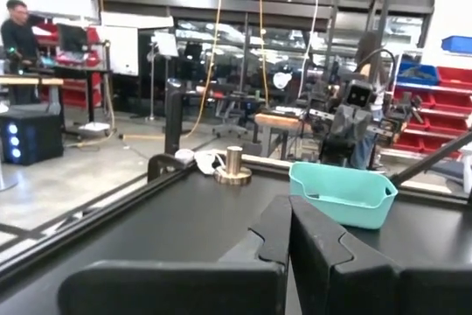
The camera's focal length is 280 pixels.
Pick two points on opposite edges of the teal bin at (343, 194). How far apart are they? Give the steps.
Physical size ≈ 21.4 cm
Edge pixels: (290, 185), (392, 204)
Apparent size = sqrt((392 - 290)^2 + (204 - 185)^2) = 104 px
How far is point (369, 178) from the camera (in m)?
0.713
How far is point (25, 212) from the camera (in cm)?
217.3
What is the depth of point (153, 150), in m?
4.141
